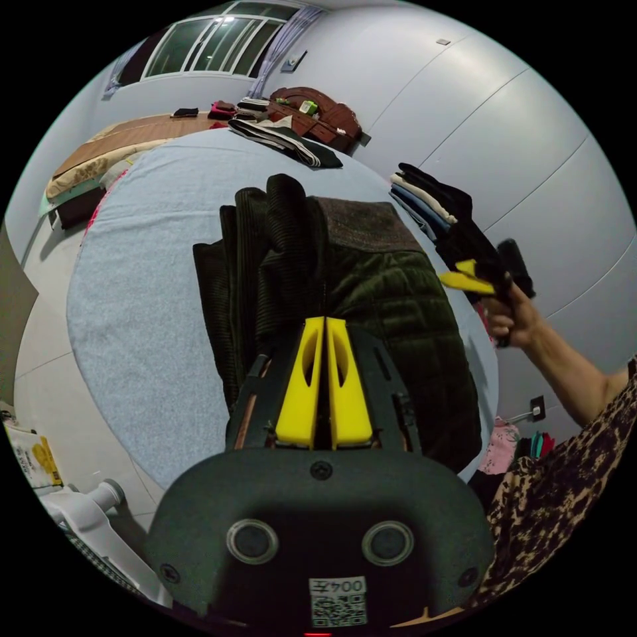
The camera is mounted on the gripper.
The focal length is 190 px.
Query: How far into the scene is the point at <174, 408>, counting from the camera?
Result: 12.8 cm
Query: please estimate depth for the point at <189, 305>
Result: 17.2 cm
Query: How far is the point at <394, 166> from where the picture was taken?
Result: 104.3 cm
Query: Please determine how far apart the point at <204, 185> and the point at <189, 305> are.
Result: 26.6 cm
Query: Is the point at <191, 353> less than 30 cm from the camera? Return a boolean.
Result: true
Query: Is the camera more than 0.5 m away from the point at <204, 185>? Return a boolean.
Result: false
